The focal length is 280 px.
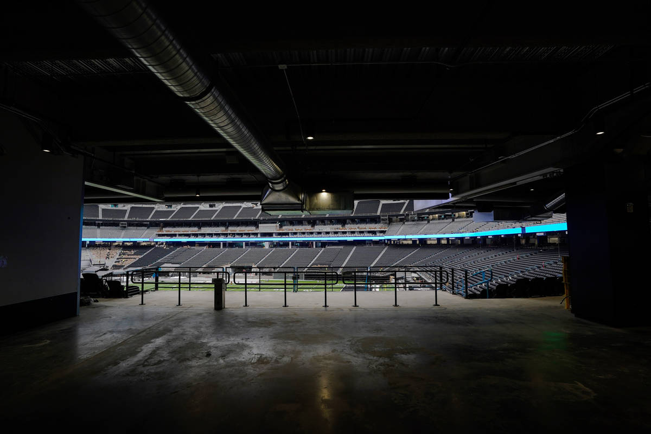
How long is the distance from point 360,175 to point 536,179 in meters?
4.17

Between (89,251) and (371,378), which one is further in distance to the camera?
(89,251)

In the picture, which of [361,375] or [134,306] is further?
[134,306]

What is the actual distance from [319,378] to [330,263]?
29.6 m

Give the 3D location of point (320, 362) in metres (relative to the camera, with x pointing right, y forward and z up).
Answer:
(-0.07, 3.72, -1.90)

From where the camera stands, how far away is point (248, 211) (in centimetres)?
4347

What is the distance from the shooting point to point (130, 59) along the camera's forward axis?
148 inches

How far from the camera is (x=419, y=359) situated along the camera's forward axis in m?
3.79

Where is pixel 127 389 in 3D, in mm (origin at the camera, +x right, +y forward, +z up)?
(-2117, 3041, -1844)

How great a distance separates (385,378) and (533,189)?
29.9 feet

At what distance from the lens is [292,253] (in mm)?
37031

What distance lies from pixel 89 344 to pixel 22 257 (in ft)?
7.29

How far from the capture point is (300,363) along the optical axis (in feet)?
12.1

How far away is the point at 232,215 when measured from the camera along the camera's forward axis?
143 feet

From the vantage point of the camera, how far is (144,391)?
117 inches

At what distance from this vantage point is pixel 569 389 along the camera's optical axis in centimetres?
296

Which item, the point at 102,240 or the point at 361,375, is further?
the point at 102,240

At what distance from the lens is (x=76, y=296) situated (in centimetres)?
632

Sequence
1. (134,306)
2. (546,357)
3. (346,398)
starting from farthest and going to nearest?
1. (134,306)
2. (546,357)
3. (346,398)

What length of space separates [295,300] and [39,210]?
5.87m

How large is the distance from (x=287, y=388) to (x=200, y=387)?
0.93 m

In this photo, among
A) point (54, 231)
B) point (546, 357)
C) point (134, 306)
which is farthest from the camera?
point (134, 306)

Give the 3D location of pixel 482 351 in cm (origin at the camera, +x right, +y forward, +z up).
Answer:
(224, 406, -193)
